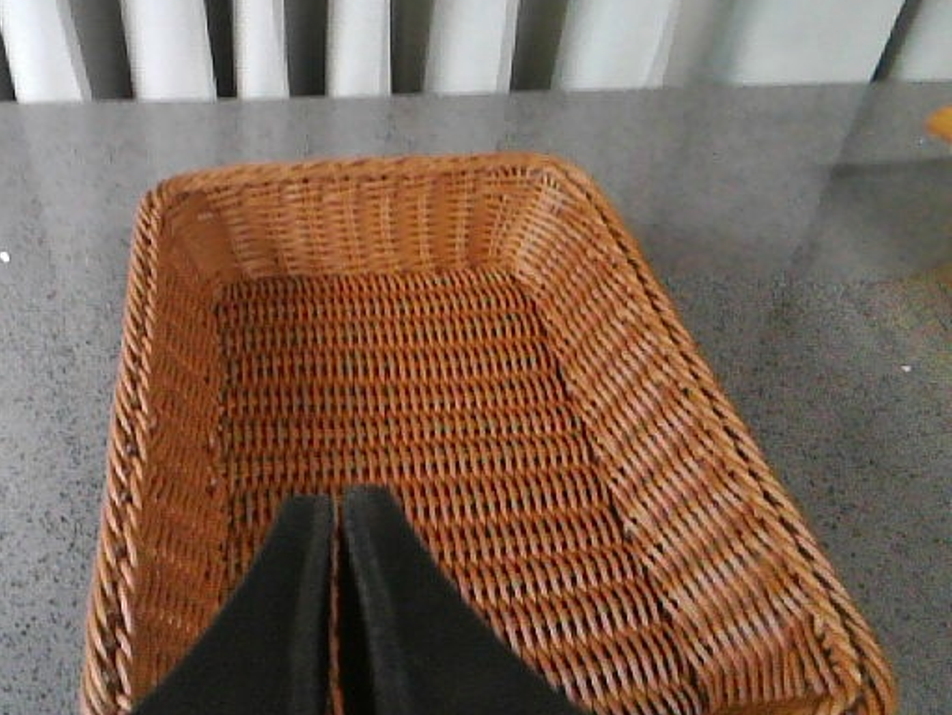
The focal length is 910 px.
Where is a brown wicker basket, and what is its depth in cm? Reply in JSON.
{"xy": [448, 329], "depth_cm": 47.4}
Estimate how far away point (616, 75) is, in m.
0.721
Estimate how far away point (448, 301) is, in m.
0.490
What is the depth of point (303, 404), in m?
0.432
